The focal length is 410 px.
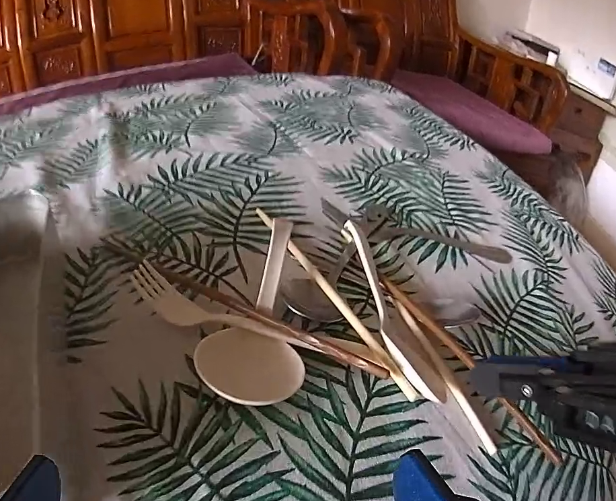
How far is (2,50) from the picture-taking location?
33.91 inches

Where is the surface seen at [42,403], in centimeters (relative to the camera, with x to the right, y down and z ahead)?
(-9.9, 5.4, 12.4)

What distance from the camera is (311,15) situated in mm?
796

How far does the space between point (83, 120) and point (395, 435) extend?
50.1 cm

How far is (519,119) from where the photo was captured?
1164 millimetres

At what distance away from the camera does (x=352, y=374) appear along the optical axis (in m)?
0.22

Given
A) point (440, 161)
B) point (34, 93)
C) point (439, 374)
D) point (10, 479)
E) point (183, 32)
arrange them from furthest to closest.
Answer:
1. point (183, 32)
2. point (34, 93)
3. point (440, 161)
4. point (439, 374)
5. point (10, 479)

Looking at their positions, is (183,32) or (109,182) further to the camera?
(183,32)

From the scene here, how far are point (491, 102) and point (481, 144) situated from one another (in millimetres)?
490

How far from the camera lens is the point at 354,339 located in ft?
0.79

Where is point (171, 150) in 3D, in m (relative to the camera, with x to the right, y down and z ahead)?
(-0.133, -0.106, 0.399)

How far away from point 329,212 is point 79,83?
0.95 meters

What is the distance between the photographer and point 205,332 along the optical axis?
0.741 ft

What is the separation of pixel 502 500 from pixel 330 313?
0.15 meters

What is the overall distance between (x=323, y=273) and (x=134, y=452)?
0.17 m

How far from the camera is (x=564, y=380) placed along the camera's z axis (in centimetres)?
15.3

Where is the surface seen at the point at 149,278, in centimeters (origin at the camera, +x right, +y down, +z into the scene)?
(-9.7, 1.5, 24.3)

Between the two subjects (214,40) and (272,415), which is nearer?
(272,415)

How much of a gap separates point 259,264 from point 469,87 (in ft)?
4.84

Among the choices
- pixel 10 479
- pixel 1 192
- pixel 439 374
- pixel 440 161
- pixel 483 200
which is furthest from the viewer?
pixel 440 161

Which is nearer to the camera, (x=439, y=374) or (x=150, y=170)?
(x=439, y=374)

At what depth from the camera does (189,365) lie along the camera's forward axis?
8.17 inches

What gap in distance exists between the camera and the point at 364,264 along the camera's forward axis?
280mm
